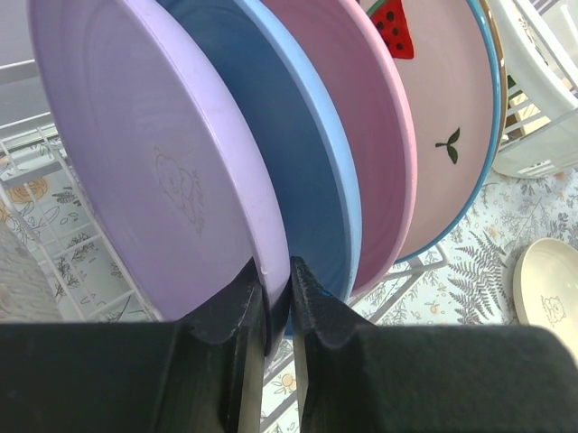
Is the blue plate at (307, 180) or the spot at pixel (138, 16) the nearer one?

The spot at pixel (138, 16)

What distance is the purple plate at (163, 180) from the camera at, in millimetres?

Approximately 199mm

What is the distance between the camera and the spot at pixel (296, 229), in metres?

Approximately 0.151m

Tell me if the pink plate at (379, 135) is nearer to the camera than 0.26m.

Yes

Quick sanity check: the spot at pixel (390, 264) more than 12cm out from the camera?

Yes

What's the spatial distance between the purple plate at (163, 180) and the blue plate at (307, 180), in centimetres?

Approximately 10.1cm

